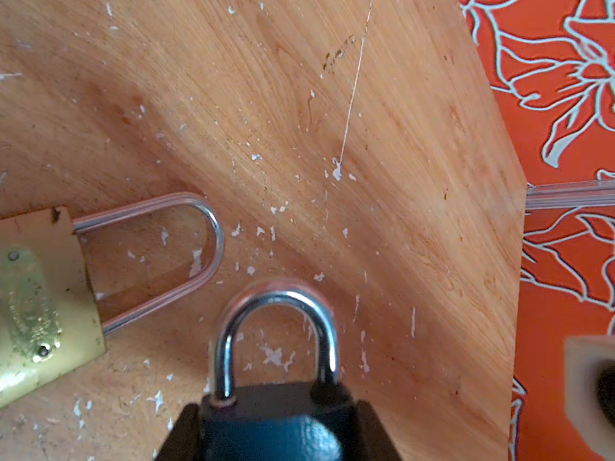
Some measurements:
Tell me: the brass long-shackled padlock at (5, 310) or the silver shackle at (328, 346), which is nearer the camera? The silver shackle.
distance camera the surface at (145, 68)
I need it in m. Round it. About 0.17 m.
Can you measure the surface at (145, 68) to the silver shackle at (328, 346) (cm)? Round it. About 15 cm.
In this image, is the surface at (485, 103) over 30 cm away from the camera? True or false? True.
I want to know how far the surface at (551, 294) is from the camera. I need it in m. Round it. About 0.75 m.
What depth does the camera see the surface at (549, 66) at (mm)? About 590 mm.
